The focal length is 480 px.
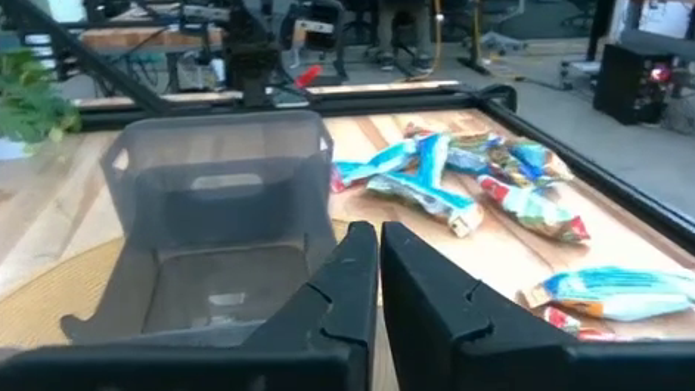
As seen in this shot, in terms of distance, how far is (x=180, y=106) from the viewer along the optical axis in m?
0.712

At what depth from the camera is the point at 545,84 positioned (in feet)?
14.097

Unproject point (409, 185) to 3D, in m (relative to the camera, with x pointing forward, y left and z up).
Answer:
(0.477, -0.061, 0.011)

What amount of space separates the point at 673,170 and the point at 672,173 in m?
0.033

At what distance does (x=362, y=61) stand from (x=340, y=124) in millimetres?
4371

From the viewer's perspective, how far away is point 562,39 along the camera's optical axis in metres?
5.314

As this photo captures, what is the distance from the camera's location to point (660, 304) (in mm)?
338

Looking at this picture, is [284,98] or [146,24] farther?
[146,24]

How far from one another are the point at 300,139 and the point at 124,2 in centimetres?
179.6

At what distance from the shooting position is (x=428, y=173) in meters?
0.515

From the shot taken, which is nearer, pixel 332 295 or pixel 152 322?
pixel 332 295

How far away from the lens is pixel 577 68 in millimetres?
4175

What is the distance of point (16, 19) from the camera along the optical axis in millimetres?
621

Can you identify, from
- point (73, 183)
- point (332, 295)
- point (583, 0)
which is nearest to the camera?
point (332, 295)

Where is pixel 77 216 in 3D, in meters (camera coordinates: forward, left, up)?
(0.474, 0.269, -0.020)

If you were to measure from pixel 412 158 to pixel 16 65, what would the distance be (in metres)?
0.511

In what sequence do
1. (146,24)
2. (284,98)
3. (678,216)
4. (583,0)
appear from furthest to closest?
(583,0) → (146,24) → (284,98) → (678,216)

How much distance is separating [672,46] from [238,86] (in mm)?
3441

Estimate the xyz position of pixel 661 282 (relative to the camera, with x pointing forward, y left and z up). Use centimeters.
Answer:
(34.4, -22.1, -6.1)

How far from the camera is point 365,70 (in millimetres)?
4716

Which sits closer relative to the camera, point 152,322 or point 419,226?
point 152,322

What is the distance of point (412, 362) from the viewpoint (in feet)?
0.268

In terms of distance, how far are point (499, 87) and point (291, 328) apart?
0.799m
